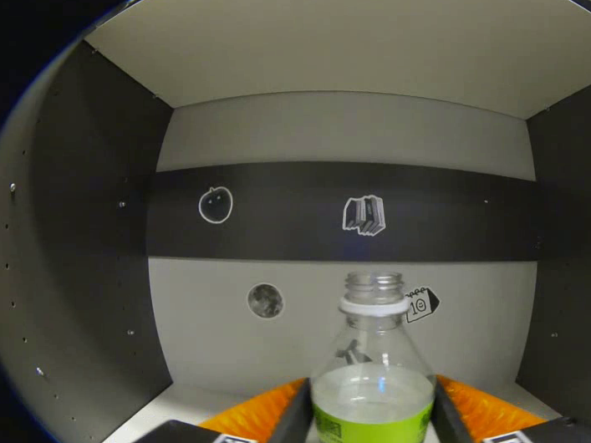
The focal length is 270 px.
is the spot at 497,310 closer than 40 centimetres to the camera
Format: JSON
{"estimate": true}
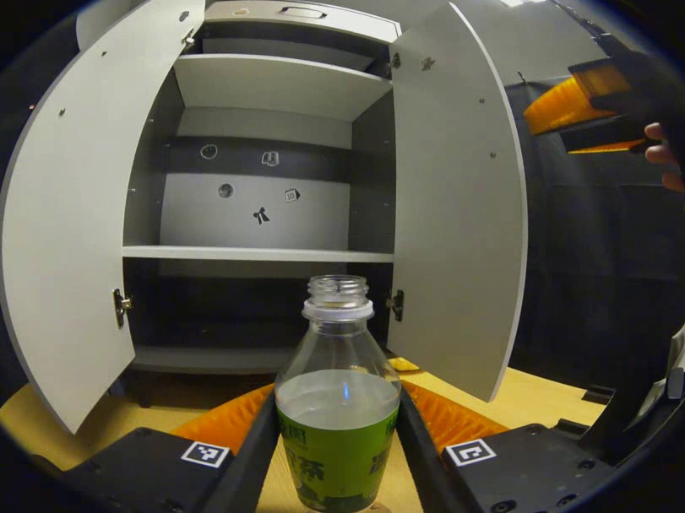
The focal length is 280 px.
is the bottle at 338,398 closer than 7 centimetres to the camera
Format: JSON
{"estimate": false}
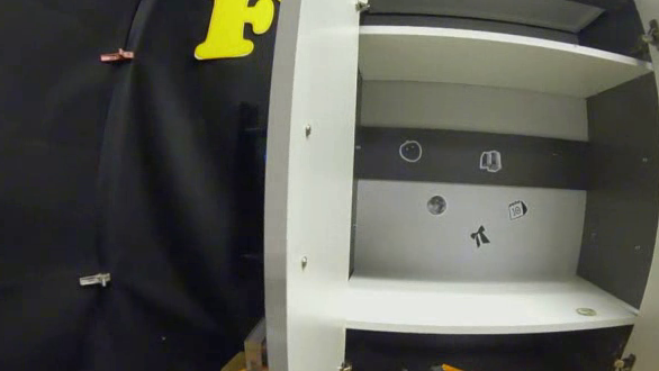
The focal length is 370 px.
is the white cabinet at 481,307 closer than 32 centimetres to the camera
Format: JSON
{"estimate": false}
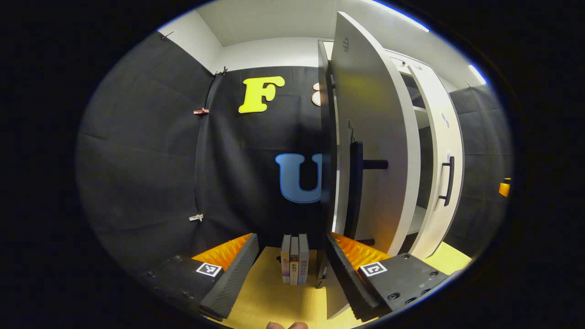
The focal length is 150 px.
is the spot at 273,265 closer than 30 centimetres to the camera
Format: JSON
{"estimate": false}
